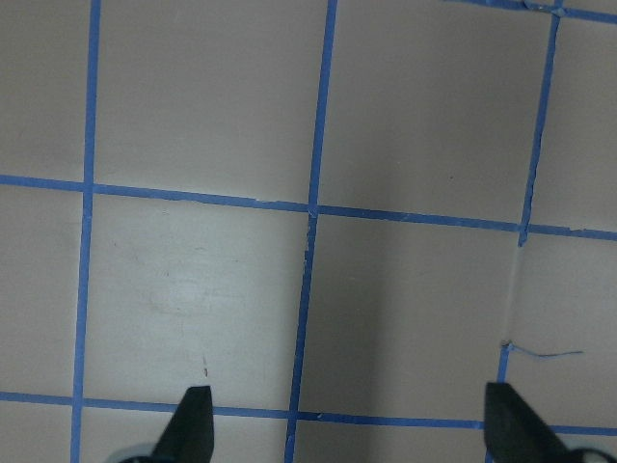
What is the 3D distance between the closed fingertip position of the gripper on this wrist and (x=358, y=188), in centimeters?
35.0

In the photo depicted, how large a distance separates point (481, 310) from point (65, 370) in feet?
1.553

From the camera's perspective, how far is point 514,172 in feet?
1.644

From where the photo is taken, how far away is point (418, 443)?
530 mm

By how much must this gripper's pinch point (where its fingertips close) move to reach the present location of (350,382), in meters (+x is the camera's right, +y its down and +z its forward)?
(0.033, 0.115, 0.356)

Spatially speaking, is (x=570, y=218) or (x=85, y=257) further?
(x=570, y=218)

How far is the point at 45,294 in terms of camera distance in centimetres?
48.2

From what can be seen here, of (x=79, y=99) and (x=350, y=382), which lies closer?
(x=79, y=99)

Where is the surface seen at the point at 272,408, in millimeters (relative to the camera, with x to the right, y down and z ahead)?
(-44, 201, 514)

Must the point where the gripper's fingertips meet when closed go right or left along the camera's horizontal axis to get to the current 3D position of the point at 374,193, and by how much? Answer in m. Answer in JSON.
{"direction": "right", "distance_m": 0.058}

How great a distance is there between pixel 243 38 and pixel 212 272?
9.86 inches

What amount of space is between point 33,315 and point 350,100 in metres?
0.414

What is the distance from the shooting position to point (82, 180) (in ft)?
1.546

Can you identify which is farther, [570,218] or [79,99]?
[570,218]

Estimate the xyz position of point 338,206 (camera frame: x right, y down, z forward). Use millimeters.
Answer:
(31, -29, 492)

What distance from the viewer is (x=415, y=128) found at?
488mm

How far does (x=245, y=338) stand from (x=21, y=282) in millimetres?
247

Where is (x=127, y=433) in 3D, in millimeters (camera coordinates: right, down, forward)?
(-208, 227, 506)

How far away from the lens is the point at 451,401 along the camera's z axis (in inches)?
20.76

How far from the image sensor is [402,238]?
19.72 inches

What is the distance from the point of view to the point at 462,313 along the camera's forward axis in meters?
0.516

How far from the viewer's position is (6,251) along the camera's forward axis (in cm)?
47.4

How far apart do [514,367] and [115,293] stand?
46.5 centimetres

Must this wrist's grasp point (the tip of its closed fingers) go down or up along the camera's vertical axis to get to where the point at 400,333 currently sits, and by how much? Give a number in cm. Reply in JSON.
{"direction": "down", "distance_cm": 5.7}

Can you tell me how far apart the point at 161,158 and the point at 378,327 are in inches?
11.91
